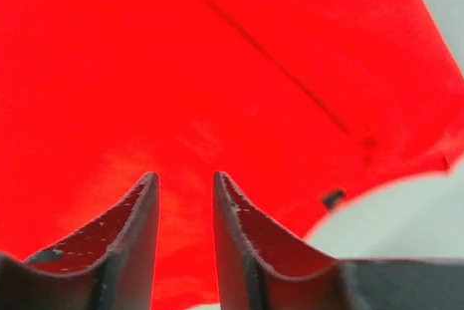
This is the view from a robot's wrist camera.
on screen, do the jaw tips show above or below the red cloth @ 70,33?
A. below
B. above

A

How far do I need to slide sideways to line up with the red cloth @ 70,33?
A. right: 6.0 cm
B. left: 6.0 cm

B

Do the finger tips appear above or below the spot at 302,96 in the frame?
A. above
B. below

B

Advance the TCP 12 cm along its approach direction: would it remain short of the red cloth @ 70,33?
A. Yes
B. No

B

